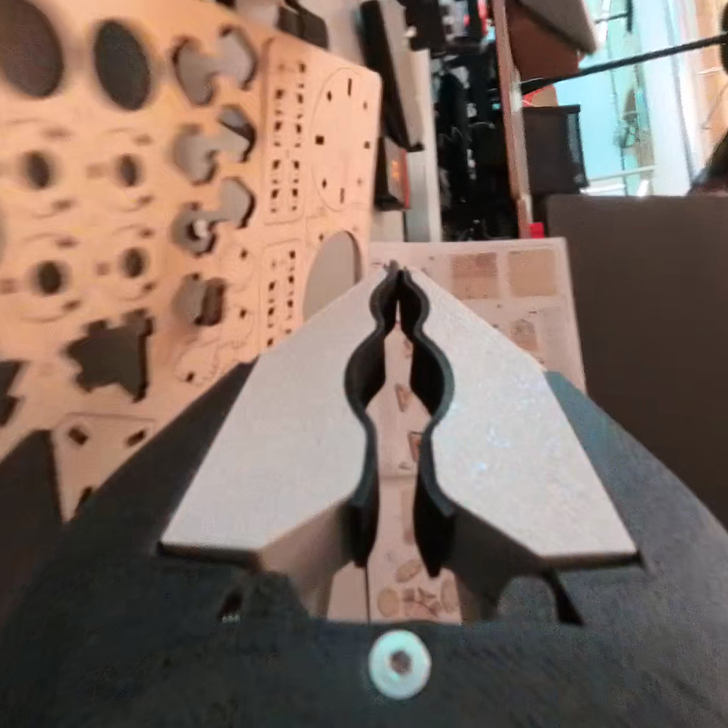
What's the distance to the point at (467, 570) from the camera position? Answer: approximately 7.7 centimeters
What's the z-distance of the point at (596, 219) from the camera? Answer: approximately 39.7 centimeters
Depth estimate for the point at (636, 398), please. Answer: approximately 38.7 centimeters
Which lies at the greater depth: the point at (280, 578) or the point at (527, 44)? Answer: the point at (527, 44)
Checking: how far is the point at (94, 334) from my camera right now? Answer: approximately 16.3 centimeters
